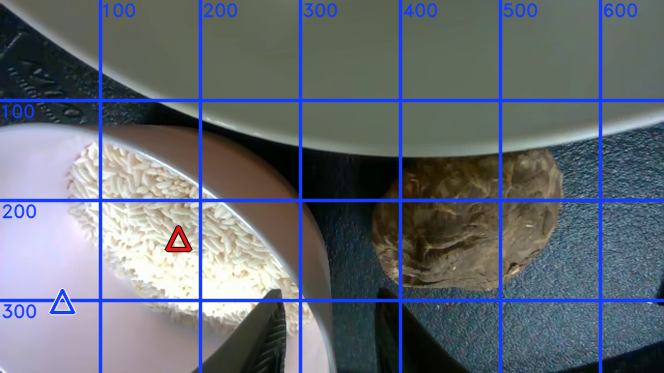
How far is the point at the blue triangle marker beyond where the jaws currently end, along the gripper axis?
roughly 1.9 cm
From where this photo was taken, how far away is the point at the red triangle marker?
roughly 10.8 cm
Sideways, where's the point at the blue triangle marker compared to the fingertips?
left by 9.7 cm
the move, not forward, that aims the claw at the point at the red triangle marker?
left by 4.9 cm and up by 1.0 cm
